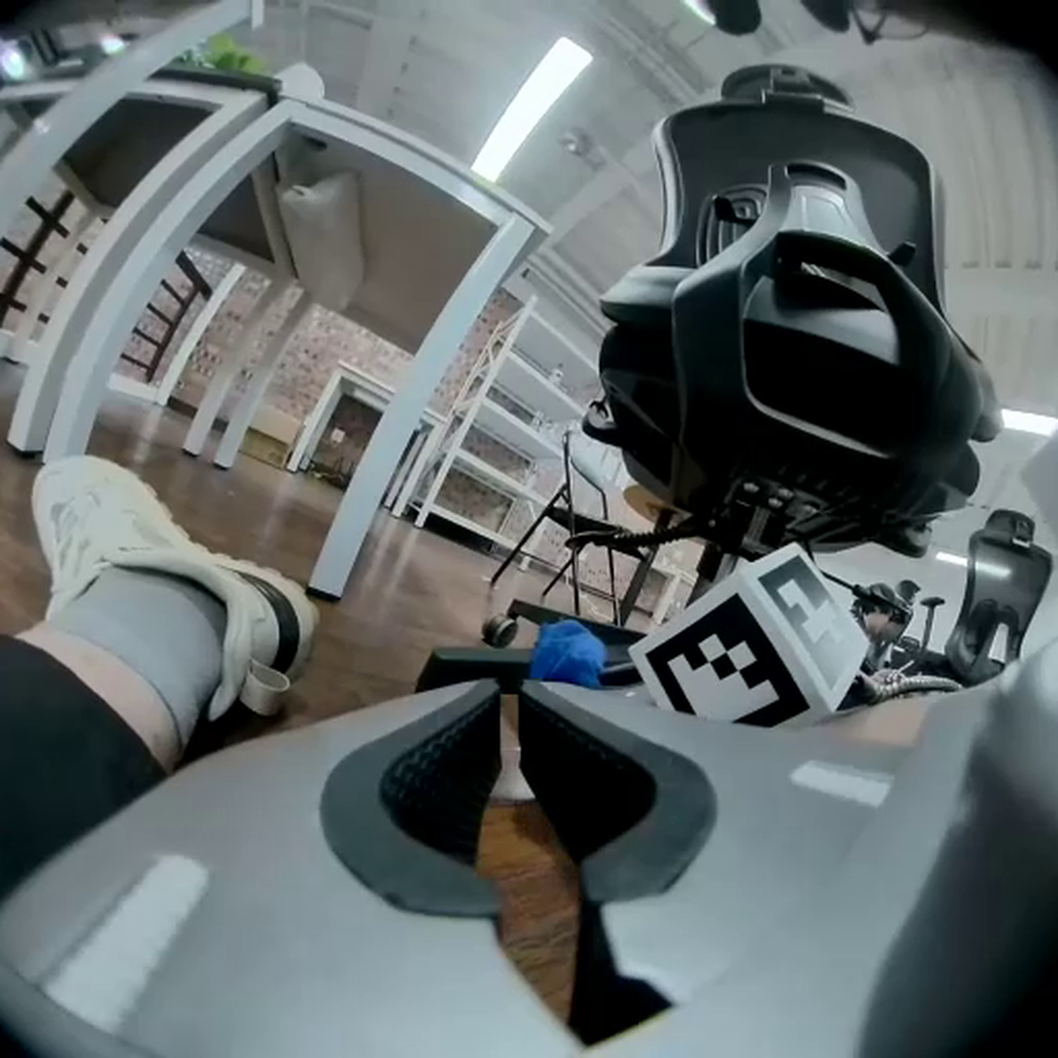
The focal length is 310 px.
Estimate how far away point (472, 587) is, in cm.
102.5
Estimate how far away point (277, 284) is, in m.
0.763
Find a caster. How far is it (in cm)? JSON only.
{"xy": [499, 629], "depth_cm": 56.7}
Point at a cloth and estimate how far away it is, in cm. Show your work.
Position in the image: (569, 656)
Edges: (535, 647), (605, 658)
Span in pixels = √((605 − 535)² + (658 − 647)²) = 71 px
Real span ≈ 5.8 cm
Distance = focal length × real span ÷ span in pixels = 310 × 5.8 ÷ 71 = 25.3 cm
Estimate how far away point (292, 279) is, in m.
0.783
